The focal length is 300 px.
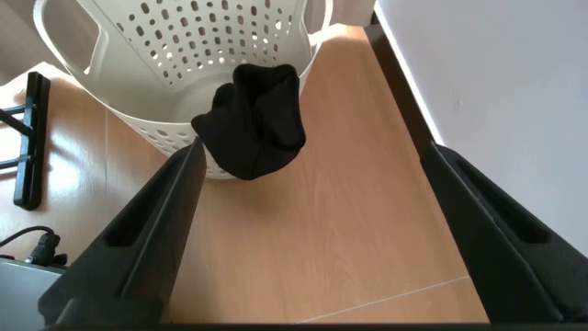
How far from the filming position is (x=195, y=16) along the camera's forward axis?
26.77 inches

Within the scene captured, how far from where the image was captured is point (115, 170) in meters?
0.761

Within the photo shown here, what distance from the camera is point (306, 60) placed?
1.865 ft

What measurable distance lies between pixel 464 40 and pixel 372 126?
324 millimetres

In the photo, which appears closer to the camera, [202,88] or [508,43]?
[508,43]

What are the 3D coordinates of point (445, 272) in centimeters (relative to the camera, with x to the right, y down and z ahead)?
(36.4, 25.5, 70.9)

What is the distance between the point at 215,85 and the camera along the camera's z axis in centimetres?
84.8

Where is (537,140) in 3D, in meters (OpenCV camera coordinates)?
(0.401, -0.043, 0.484)

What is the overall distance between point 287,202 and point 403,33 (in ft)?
1.789

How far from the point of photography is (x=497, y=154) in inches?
22.35

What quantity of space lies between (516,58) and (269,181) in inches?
22.08

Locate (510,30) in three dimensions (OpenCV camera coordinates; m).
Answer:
(0.362, -0.227, 0.490)

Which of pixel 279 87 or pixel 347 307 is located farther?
pixel 347 307

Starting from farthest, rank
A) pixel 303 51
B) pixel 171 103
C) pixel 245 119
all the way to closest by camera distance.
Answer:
pixel 171 103, pixel 303 51, pixel 245 119

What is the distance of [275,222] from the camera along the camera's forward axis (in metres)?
0.731

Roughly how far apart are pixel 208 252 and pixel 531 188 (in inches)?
26.04

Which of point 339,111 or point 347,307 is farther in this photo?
point 339,111

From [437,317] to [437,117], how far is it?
1.525 ft

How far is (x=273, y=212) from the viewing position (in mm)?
739

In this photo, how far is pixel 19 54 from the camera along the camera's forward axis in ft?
2.569

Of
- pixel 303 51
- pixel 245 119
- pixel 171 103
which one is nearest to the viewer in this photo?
pixel 245 119

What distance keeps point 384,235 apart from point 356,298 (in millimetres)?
163

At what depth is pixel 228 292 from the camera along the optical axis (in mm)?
664
